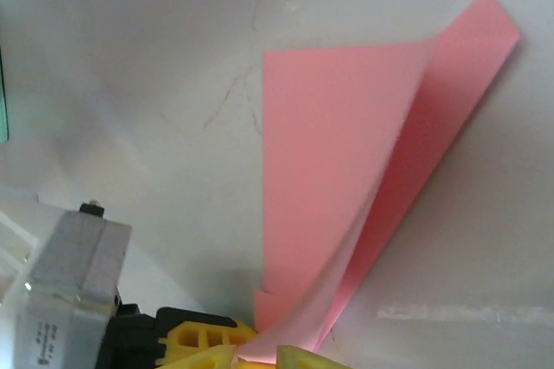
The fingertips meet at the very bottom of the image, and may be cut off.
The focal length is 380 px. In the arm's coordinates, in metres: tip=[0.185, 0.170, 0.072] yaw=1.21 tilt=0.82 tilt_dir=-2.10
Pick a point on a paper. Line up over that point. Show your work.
Paper: at (361, 120)
Spot straight below the gripper: (384, 281)
Gap right in the picture ≈ -0.014 m
Gap up in the picture ≈ 0.055 m
Picture right, in the arm's axes = (cos(yaw), sin(yaw)) = (cos(1.21), sin(1.21)) = (0.353, 0.936)
Picture up, in the arm's axes = (-sin(yaw), cos(yaw)) = (-0.936, 0.353)
Move = gap right × picture right + gap up × picture up = -0.014 × (0.353, 0.936) + 0.055 × (-0.936, 0.353) = (-0.056, 0.006) m
Goal = tip + move = (0.185, 0.170) + (-0.056, 0.006) = (0.129, 0.176) m
Length of the move = √((-0.056)² + 0.006²) = 0.056 m
Lined up to begin with (within 0.02 m)? 0.056 ≥ 0.02, so no
